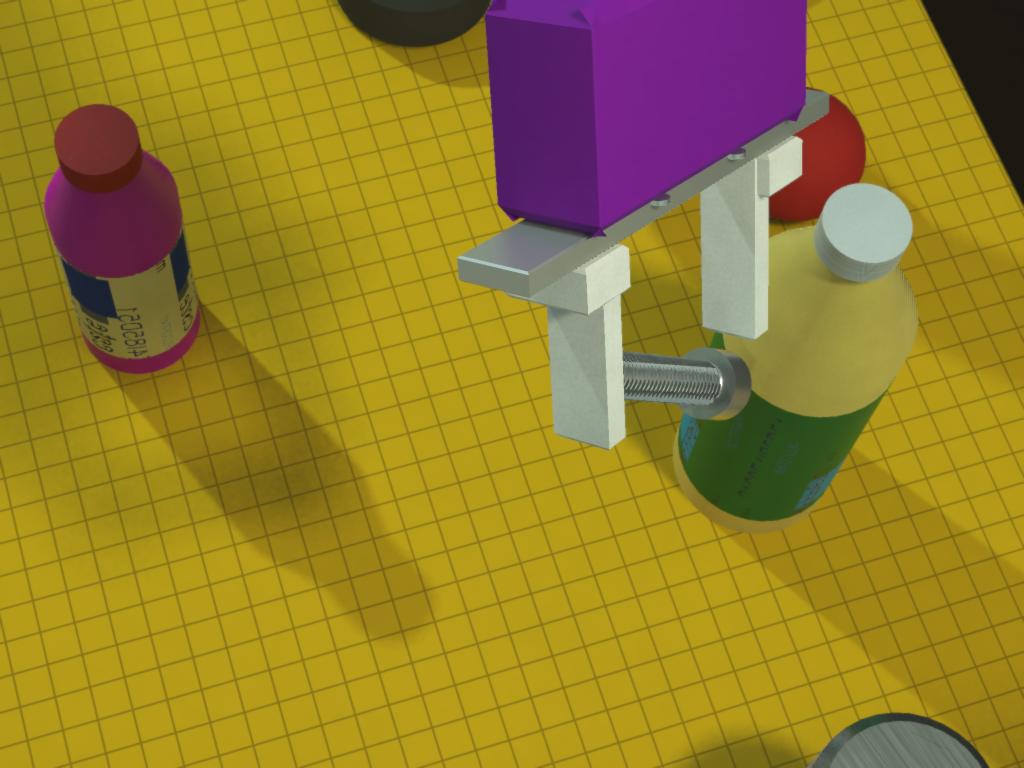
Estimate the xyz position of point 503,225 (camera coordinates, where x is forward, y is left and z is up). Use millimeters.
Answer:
(828, 4, 71)

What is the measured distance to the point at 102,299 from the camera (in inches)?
28.51

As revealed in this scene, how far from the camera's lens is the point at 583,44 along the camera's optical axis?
37.9cm

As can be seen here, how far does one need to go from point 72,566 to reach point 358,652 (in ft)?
0.397

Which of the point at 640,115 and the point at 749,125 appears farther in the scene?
the point at 749,125

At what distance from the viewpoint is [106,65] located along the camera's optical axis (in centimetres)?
84.9

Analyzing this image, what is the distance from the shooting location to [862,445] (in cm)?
79.5

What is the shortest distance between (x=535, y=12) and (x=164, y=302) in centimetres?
38.5

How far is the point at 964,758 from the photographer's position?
24.20 inches

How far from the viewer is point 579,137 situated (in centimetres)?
38.9

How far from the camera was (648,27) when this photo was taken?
0.393 metres

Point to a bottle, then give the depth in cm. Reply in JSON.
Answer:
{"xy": [807, 366], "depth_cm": 64.1}

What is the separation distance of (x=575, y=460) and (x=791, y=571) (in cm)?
10.1

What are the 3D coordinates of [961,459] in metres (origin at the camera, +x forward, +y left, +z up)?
(0.796, -0.193, -0.032)

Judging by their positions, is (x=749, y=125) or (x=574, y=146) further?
(x=749, y=125)

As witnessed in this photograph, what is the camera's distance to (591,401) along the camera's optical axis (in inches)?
16.87

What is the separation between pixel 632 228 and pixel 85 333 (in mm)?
410

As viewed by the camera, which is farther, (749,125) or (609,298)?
(749,125)
